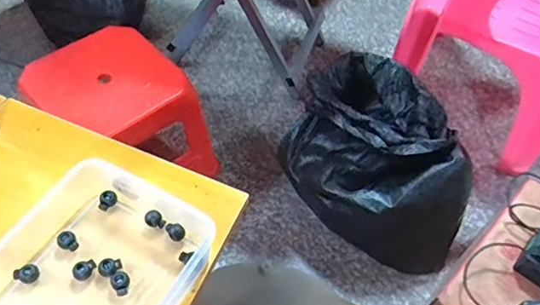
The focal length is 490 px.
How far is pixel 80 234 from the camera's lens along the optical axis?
1.448 feet

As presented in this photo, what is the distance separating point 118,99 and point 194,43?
20.53 inches

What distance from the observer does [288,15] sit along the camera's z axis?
147.3 centimetres

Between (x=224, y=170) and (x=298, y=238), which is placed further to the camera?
(x=224, y=170)

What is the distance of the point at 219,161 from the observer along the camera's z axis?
1.13 metres

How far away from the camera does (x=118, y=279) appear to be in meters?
0.41

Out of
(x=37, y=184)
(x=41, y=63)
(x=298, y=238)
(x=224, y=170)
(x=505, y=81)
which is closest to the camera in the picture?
(x=37, y=184)

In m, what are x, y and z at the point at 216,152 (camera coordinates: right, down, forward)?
(-0.126, -0.001, 1.143)

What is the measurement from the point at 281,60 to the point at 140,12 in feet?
1.43

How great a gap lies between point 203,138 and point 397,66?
17.22 inches

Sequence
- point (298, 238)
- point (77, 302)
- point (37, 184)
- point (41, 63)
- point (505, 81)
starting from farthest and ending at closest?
point (505, 81) → point (298, 238) → point (41, 63) → point (37, 184) → point (77, 302)

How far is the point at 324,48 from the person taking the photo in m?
1.39

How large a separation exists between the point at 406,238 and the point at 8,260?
0.68 meters

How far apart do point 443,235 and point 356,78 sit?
39.3 centimetres

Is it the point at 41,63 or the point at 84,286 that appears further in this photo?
the point at 41,63

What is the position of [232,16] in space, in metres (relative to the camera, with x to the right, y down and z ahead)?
(-0.112, -0.409, 1.456)

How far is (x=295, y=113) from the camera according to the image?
121.4 centimetres

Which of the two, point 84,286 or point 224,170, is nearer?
point 84,286

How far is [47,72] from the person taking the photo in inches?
34.19

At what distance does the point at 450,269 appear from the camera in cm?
97.0

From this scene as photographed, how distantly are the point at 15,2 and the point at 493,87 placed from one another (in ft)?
4.61

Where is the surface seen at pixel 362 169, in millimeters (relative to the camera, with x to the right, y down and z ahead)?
(175, 31, 918)

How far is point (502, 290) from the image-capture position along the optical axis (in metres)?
0.73
